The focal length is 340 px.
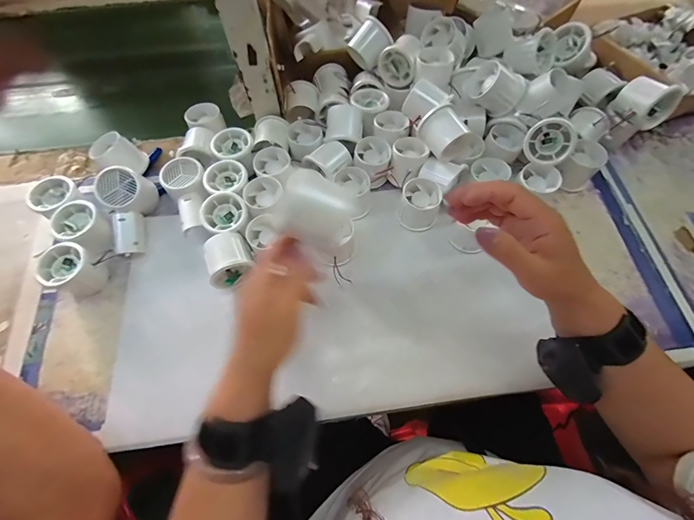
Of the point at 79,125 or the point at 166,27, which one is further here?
the point at 166,27

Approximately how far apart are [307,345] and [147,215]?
29.3 cm

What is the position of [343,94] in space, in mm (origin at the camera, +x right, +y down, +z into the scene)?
(-5, -254, 516)

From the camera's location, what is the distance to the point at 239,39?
0.396 metres

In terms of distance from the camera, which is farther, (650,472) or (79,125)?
(79,125)

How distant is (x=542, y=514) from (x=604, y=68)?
23.46 inches

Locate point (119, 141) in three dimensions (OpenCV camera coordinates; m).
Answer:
(-0.324, -0.169, 0.478)

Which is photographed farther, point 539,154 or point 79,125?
point 79,125

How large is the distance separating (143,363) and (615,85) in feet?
2.459

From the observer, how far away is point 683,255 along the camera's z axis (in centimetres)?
44.9

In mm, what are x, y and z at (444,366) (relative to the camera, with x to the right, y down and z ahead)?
(118, 129, 408)

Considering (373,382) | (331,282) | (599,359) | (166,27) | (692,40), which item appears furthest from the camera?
(166,27)

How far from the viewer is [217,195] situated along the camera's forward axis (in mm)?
432

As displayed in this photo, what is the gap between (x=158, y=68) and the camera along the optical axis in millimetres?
654

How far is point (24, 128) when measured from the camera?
0.836 meters

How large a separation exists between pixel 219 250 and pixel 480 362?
345mm

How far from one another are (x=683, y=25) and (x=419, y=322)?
668mm

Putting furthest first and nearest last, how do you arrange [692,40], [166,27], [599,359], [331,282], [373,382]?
[166,27] > [692,40] > [331,282] > [373,382] > [599,359]

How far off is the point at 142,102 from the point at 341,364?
2.159ft

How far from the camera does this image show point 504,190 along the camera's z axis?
0.268 meters

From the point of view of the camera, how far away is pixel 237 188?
0.457 meters

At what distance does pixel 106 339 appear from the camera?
41.1 cm

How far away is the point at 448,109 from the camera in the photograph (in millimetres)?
429
